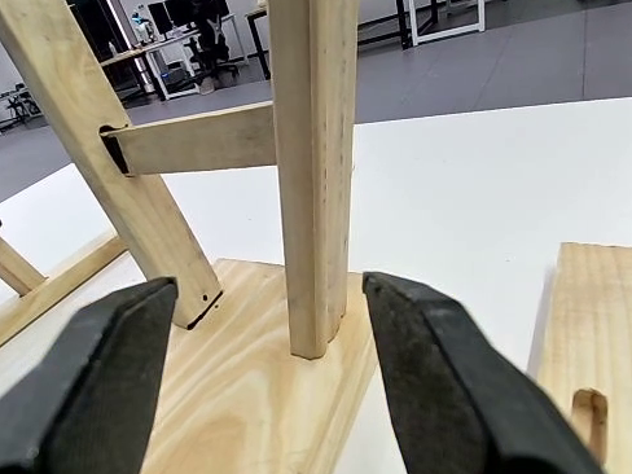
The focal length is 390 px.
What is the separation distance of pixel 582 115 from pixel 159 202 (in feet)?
1.20

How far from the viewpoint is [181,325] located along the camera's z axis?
261 mm

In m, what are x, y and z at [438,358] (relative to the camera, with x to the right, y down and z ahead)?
(0.019, 0.019, 0.065)

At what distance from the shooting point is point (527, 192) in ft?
1.01

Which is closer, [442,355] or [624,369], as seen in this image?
[442,355]

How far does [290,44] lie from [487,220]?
0.21 metres

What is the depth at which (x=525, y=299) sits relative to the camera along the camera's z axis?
229mm

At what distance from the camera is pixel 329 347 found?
0.684ft

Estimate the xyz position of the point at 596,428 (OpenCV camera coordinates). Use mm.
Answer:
(101, 69, 150)

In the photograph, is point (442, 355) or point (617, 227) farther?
point (617, 227)

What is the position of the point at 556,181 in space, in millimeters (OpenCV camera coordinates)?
(176, -41, 308)

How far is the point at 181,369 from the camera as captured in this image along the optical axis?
0.750ft

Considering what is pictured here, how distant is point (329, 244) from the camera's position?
0.583ft

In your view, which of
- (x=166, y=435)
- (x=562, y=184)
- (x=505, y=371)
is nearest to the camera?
(x=505, y=371)

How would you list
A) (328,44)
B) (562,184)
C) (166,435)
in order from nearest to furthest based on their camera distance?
(328,44)
(166,435)
(562,184)

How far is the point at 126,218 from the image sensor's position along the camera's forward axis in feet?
0.72

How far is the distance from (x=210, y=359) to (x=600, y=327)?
0.637 feet

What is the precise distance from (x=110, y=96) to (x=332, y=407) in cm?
20.1

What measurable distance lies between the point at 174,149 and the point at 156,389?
0.467 ft

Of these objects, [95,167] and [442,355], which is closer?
[442,355]

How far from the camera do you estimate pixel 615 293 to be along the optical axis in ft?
0.63

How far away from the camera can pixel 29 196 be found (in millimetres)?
690

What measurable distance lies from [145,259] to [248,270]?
8.2 centimetres
